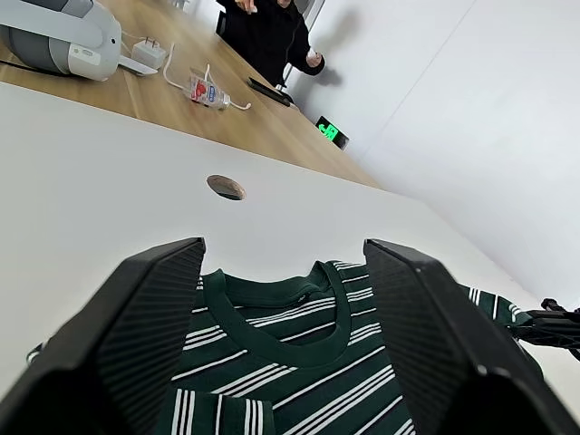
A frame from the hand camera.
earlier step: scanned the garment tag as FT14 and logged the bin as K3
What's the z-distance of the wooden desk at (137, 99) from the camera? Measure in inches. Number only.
15.6
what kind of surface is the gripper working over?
a smooth white tabletop
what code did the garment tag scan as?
FT14
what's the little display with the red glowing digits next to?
its digits are green, and it's by the wall
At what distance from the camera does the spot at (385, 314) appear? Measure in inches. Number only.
3.3
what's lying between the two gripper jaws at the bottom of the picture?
a striped shirt
